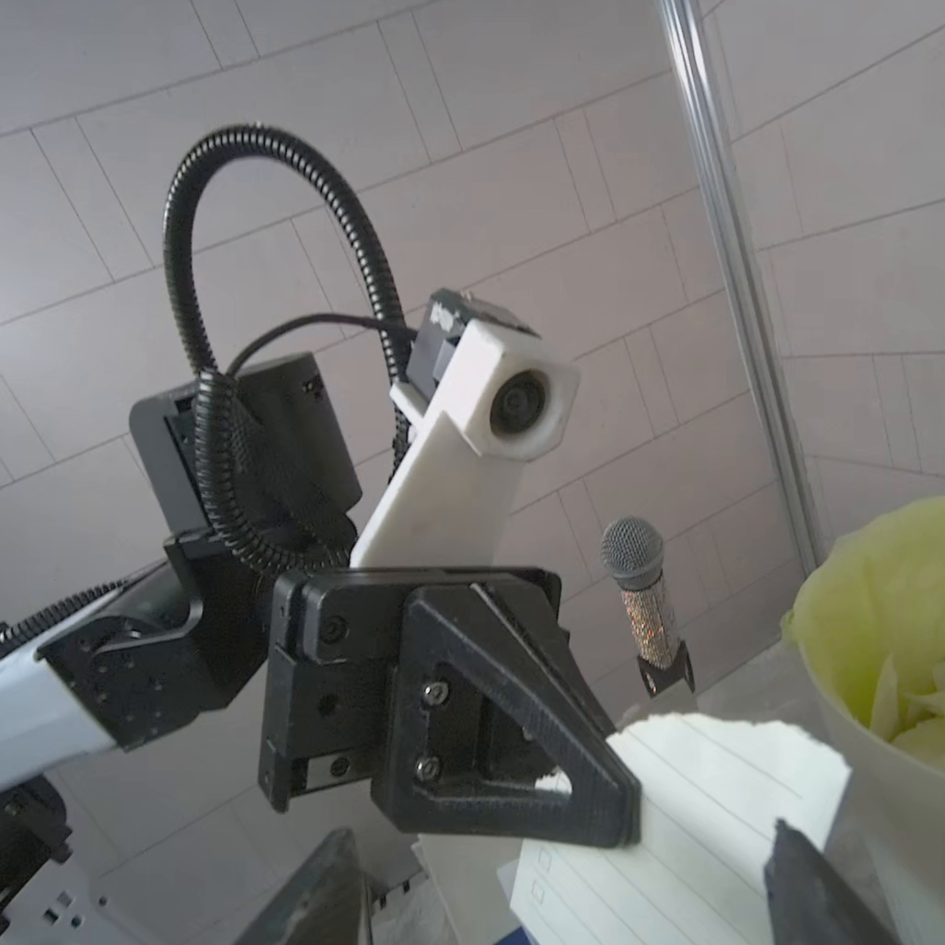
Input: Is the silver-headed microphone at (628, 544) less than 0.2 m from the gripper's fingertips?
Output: no
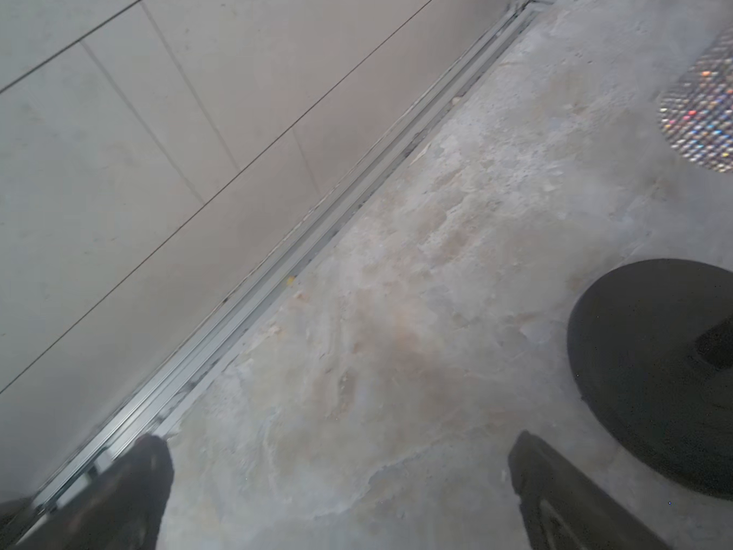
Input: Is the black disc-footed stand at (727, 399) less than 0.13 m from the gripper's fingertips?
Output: no
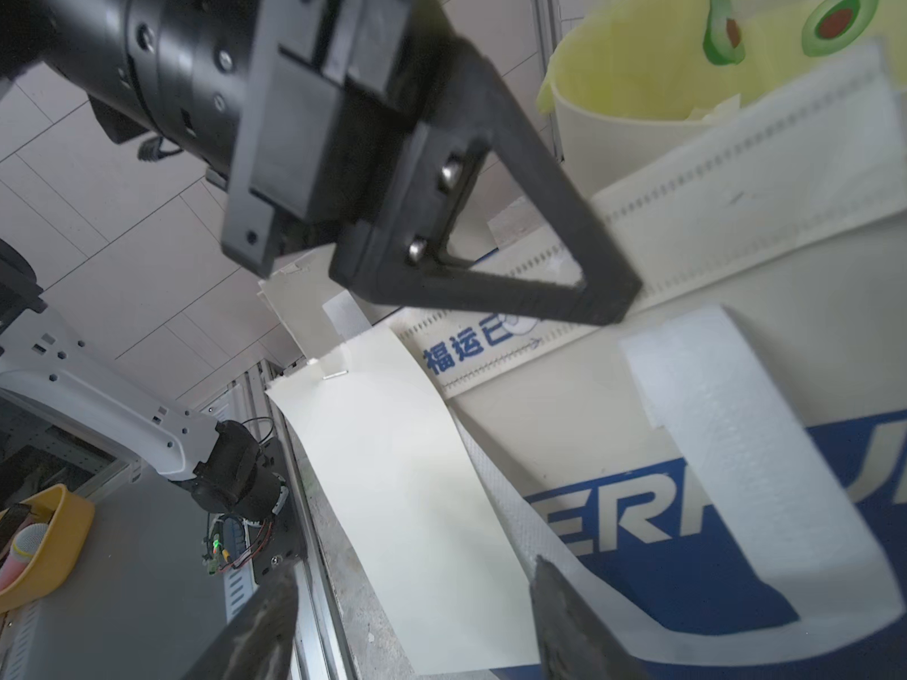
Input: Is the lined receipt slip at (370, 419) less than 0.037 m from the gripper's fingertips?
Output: no
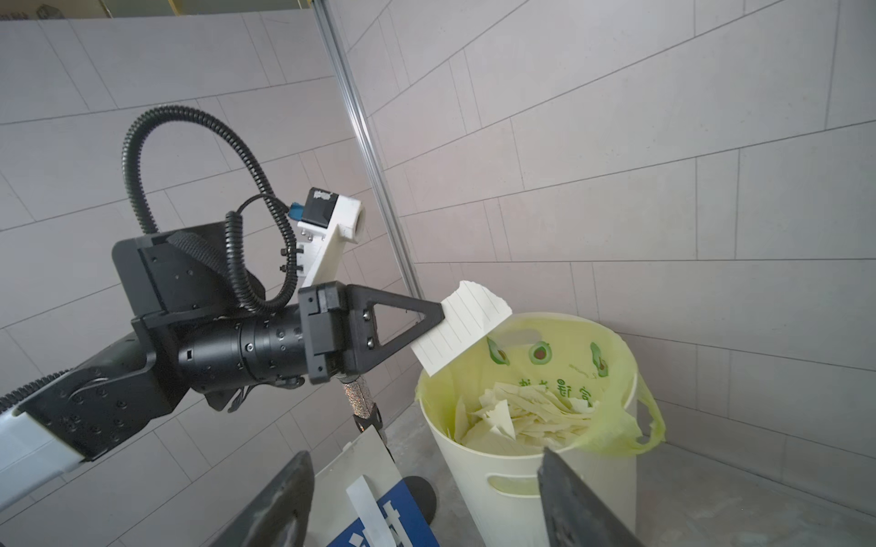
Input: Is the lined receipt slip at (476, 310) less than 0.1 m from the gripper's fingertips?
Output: no
